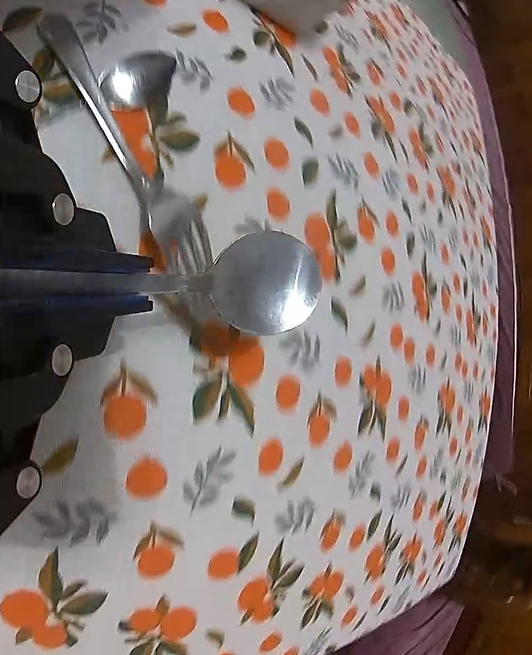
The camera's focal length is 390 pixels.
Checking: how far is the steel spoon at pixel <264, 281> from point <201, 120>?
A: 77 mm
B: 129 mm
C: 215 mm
B
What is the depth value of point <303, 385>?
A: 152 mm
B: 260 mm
B
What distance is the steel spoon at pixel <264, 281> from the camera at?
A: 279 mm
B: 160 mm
B
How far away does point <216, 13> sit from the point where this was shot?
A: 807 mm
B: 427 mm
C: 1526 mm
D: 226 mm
D
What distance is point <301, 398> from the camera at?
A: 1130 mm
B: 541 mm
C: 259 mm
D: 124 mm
C
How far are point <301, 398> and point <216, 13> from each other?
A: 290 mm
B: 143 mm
A
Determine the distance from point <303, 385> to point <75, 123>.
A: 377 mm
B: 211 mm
B
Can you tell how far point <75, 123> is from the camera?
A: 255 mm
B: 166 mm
B
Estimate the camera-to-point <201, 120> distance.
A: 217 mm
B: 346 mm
A
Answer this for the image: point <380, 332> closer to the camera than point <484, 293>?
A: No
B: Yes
B
